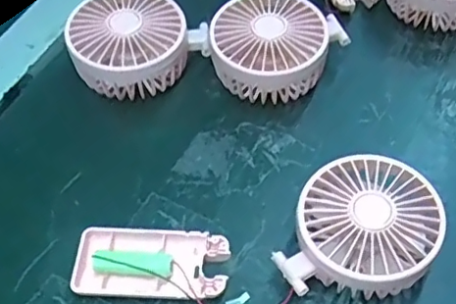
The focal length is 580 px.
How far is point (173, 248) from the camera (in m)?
0.357
